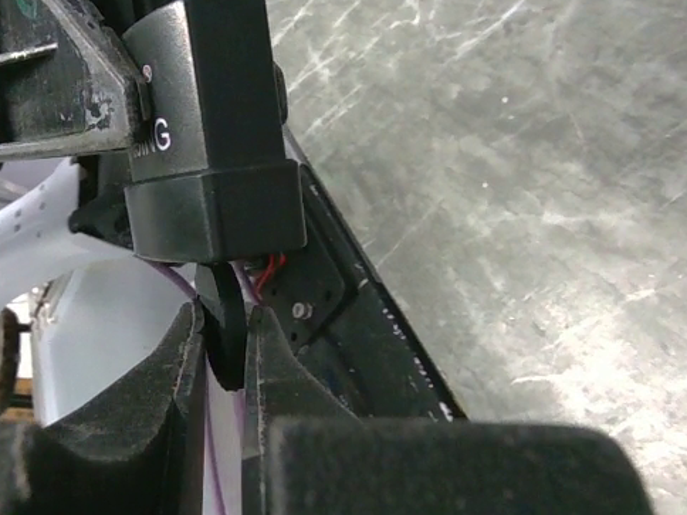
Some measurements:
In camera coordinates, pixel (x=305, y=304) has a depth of 15.6 inches.
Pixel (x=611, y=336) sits 10.6 inches from the camera.
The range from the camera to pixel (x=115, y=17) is 5.7 inches.
